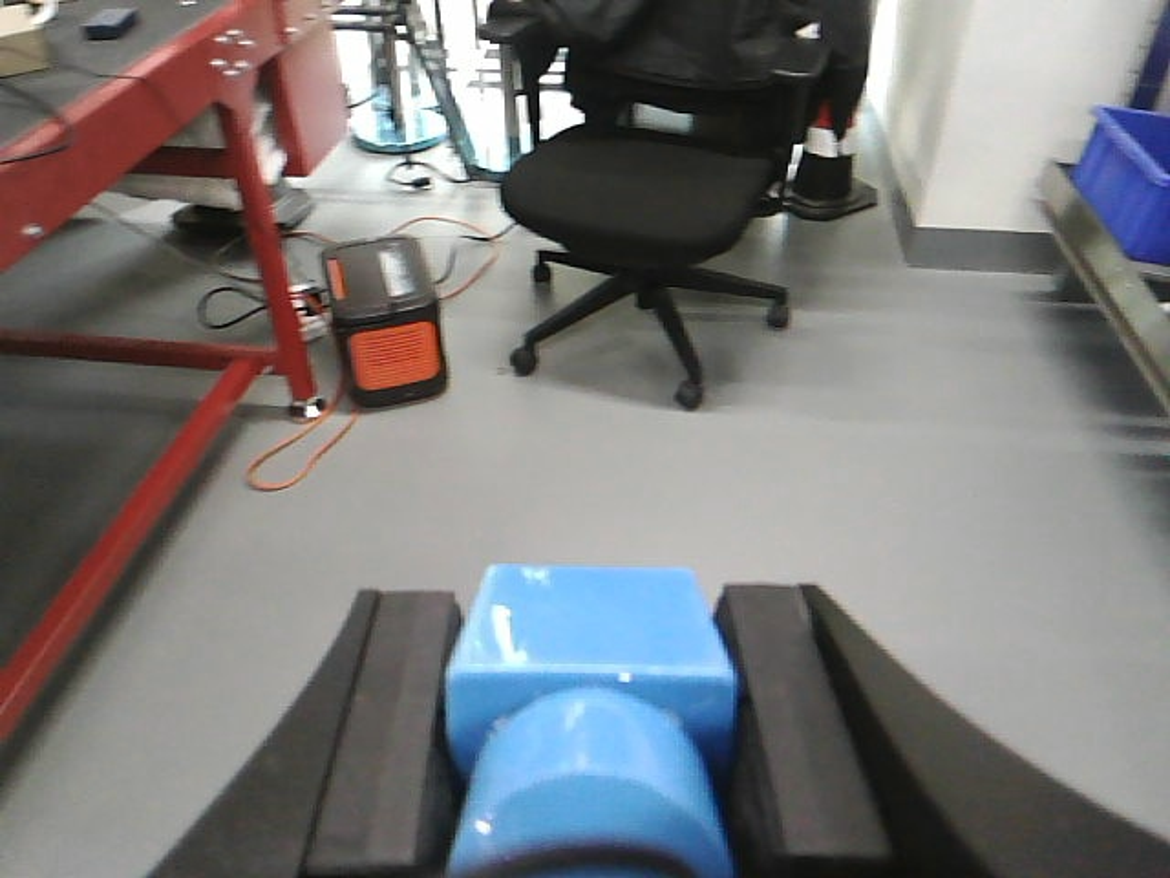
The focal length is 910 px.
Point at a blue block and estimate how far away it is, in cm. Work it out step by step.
Pixel: (585, 705)
Opposite edges: (470, 782), (710, 782)
Apparent size = 710 - 470 = 240 px
Physical size ≈ 2.3 cm
Depth = focal length * physical size / apparent size = 910 * 2.3 / 240 = 8.7 cm
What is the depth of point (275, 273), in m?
1.670
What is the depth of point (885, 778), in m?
0.080
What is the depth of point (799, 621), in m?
0.105
